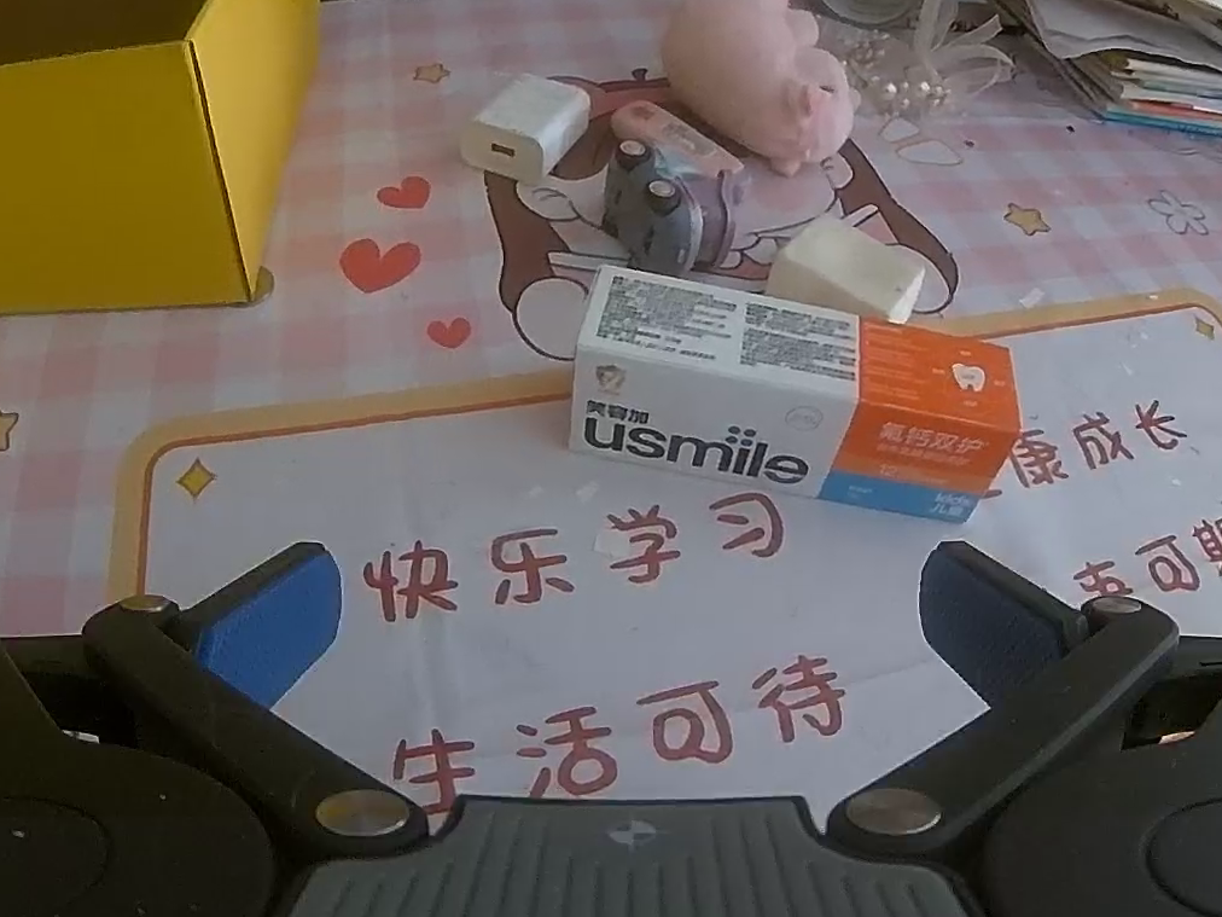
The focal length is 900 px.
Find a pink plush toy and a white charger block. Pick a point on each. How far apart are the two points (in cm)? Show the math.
Pink plush toy: at (746, 63), depth ≈ 41.4 cm
White charger block: at (531, 122), depth ≈ 40.6 cm
Gap across the image ≈ 10.6 cm
Depth gap = 41.4 − 40.6 = 0.8 cm
Distance = √(gap across the image² + depth gap²) = √(10.6² + 0.8²) = 10.6 cm
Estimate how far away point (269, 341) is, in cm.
33.4
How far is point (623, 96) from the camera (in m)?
0.478
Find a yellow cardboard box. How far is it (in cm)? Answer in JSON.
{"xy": [54, 111], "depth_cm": 26.3}
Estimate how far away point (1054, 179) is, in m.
0.471
